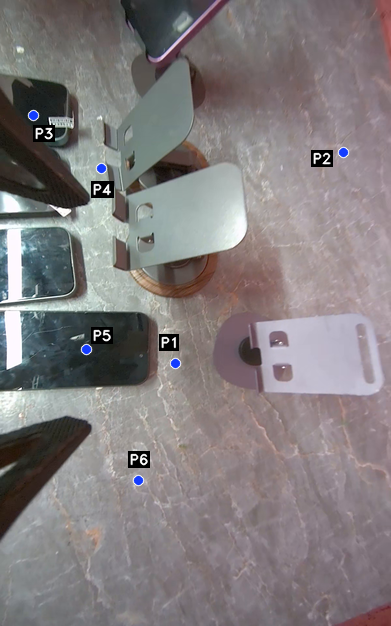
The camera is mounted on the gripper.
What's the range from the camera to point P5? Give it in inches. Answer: 8.2 inches
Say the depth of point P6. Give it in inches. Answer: 8.3 inches
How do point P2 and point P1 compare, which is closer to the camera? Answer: point P1
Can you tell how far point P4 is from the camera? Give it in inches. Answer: 9.5 inches
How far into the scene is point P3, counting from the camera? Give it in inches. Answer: 8.8 inches
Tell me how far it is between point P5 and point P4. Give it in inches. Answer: 7.7 inches
